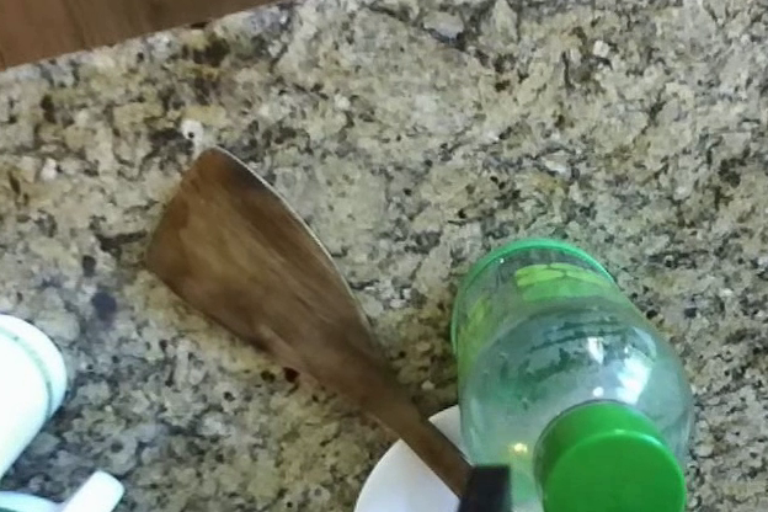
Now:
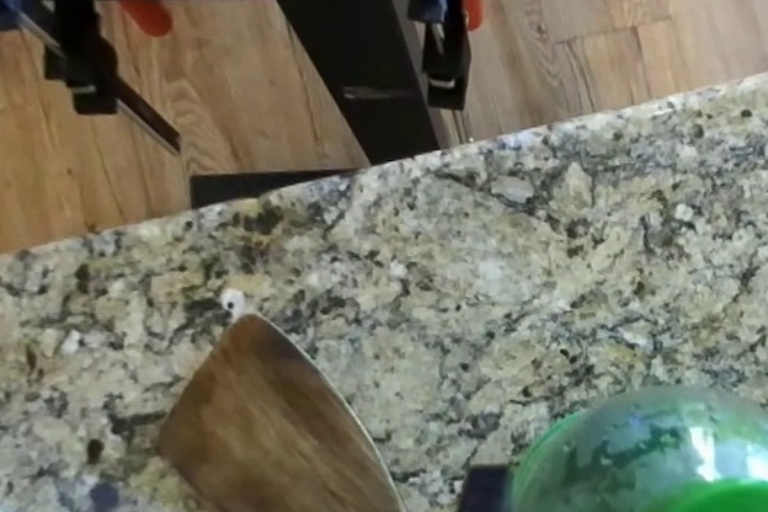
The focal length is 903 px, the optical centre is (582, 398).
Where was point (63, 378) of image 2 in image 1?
[48, 202]
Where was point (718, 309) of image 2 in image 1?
[628, 140]
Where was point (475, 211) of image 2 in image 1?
[410, 45]
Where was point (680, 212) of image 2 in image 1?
[597, 48]
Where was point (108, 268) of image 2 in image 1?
[71, 99]
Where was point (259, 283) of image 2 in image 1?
[214, 114]
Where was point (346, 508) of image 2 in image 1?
[314, 314]
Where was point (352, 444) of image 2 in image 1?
[314, 261]
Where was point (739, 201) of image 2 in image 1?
[651, 38]
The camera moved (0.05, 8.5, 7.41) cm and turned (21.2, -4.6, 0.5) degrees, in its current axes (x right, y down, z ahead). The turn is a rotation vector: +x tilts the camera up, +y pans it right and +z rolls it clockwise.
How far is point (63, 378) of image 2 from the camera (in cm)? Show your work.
Match in image 1: (48, 202)
Lens distortion: small
Without the rotation = (48, 202) rotated by (-21.2, 4.6, -0.5) degrees = (146, 546)
Parallax in y = 546 - 378 = 168 px
Pixels from centre = 546 - 398 = 148 px
Depth = (focal length * move down - pixels from centre * move ahead) / parallax = (903 * 8.5 - 148 * 7.41) / 168 = (7675.5 - 1096.68) / 168 = 6578.82 / 168 = 39.2 cm
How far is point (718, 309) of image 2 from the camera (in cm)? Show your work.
Match in image 1: (628, 140)
Lens distortion: small
Without the rotation = (628, 140) rotated by (-21.2, 4.6, -0.5) degrees = (698, 480)
Parallax in y = 480 - 309 = 171 px
Pixels from centre = 480 - 398 = 82 px
Depth = (focal length * move down - pixels from centre * move ahead) / parallax = (903 * 8.5 - 82 * 7.41) / 171 = (7675.5 - 607.62) / 171 = 7067.88 / 171 = 41.3 cm
